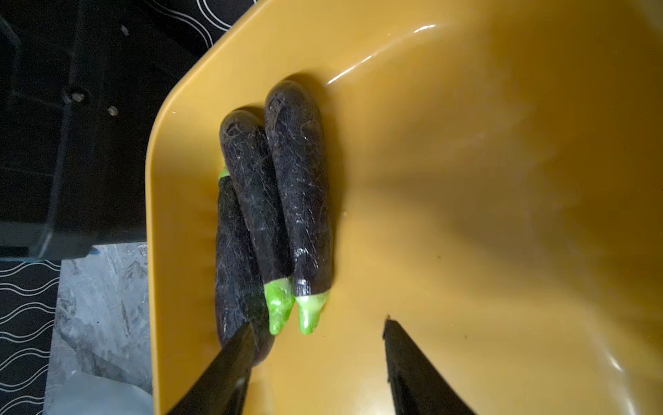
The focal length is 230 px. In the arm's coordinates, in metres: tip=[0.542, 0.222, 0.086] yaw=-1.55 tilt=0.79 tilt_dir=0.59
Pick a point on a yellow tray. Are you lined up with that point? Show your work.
Yellow tray: pixel (491, 107)
Going straight down, the gripper lands at: (369, 304)
Offset right in the picture ≈ 0.073 m
Offset up in the picture ≈ 0.102 m
Picture right, in the arm's axes = (cos(yaw), sin(yaw)) = (cos(-1.55), sin(-1.55)) = (0.021, -1.000)
Picture up, in the arm's axes = (-sin(yaw), cos(yaw)) = (1.000, 0.021)
Move = offset right * picture right + offset up * picture up = 0.073 * (0.021, -1.000) + 0.102 * (1.000, 0.021) = (0.104, -0.071) m
Goal = tip + move = (0.542, 0.222) + (0.104, -0.071) = (0.646, 0.151) m
Length of the move = sqrt(0.104^2 + (-0.071)^2) = 0.126 m
Lined up (within 0.02 m)? 0.126 >= 0.02, so no
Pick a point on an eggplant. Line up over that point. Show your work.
Eggplant: pixel (293, 123)
Going straight down, the gripper lands at: (369, 304)
Offset right in the picture ≈ -0.028 m
Offset up in the picture ≈ 0.100 m
Picture right, in the arm's axes = (cos(yaw), sin(yaw)) = (cos(-1.55), sin(-1.55)) = (0.021, -1.000)
Picture up, in the arm's axes = (-sin(yaw), cos(yaw)) = (1.000, 0.021)
Move = offset right * picture right + offset up * picture up = -0.028 * (0.021, -1.000) + 0.100 * (1.000, 0.021) = (0.099, 0.030) m
Goal = tip + move = (0.542, 0.222) + (0.099, 0.030) = (0.641, 0.252) m
Length of the move = sqrt(0.099^2 + 0.030^2) = 0.103 m
Lined up before the move (within 0.02 m)? 0.103 >= 0.02, so no
